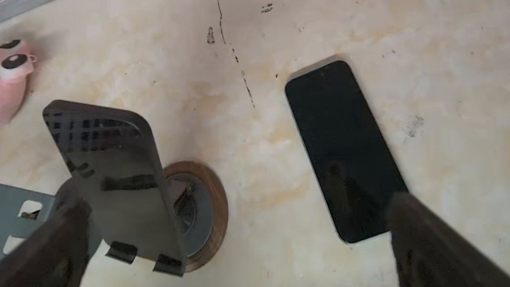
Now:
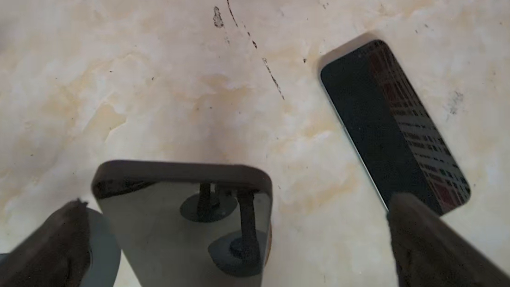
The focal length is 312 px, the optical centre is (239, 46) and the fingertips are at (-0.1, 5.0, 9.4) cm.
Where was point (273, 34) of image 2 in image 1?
[253, 51]
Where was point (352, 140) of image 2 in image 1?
[307, 151]
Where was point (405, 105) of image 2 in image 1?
[361, 123]
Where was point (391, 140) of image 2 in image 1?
[343, 155]
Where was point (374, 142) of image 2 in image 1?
[326, 155]
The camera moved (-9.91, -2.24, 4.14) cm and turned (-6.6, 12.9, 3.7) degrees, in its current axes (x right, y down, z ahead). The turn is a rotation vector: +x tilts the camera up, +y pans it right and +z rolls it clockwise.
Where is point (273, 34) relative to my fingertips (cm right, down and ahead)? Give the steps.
Match in image 1: (253, 51)
Lens distortion: small
Without the rotation = (253, 51) rotated by (6.6, -12.9, -3.7) degrees = (181, 16)
Disparity in x = 181 - 273 = -92 px
Pixels from centre = 181 - 239 = -58 px
Depth = (focal length · move right - pixels from centre · move ahead) / disparity = (312 · (-9.91) - (-58) · 4.14) / (-92) = (-3091.92 - (-240.12)) / (-92) = -2851.8 / (-92) = 31.0 cm
Right of the camera = (x - centre x) · depth / focal length = (273 - 239) · 31.0 / 312 = 3.4 cm
Down from the camera = (y - centre y) · depth / focal length = (34 - 46) · 31.0 / 312 = -1.2 cm
From the fingertips = (right, down, depth) - fingertips = (3.4, -1.2, 31.0) - (-0.1, 5.0, 9.4) = (3.5, -6.2, 21.6) cm
Between the fingers? no
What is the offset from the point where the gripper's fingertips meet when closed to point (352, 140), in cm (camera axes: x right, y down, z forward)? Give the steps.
Match in image 1: (307, 151)
Lens distortion: small
Without the rotation = (307, 151) rotated by (6.6, -12.9, -3.7) degrees = (240, 108)
Disparity in x = 240 - 352 = -112 px
Pixels from centre = 240 - 239 = 1 px
Depth = (focal length · move right - pixels from centre · move ahead) / disparity = (312 · (-9.91) - 1 · 4.14) / (-112) = (-3091.92 - 4.14) / (-112) = -3096.06 / (-112) = 27.6 cm
Right of the camera ≈ 10.0 cm
Down from the camera ≈ 7.9 cm
From the fingertips = (right, down, depth) - fingertips = (10.0, 7.9, 27.6) - (-0.1, 5.0, 9.4) = (10.1, 2.9, 18.2) cm
Between the fingers? no
